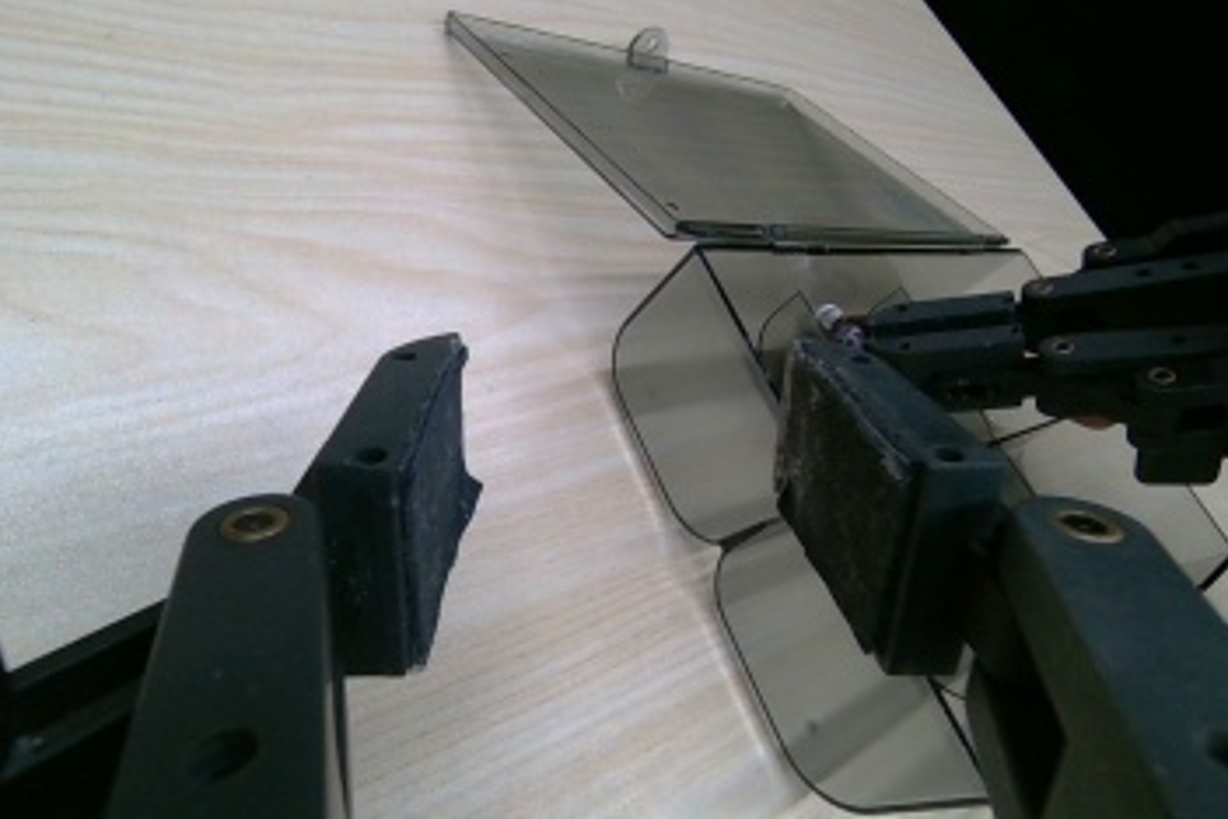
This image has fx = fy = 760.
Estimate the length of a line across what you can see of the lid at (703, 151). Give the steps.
Real size ≈ 15.1 cm
Edges: (455, 37), (906, 244)
Apparent size = √((906 - 455)² + (244 - 37)²) = 496 px
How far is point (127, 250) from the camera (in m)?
0.149
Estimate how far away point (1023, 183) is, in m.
0.482
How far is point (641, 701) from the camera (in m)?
0.158
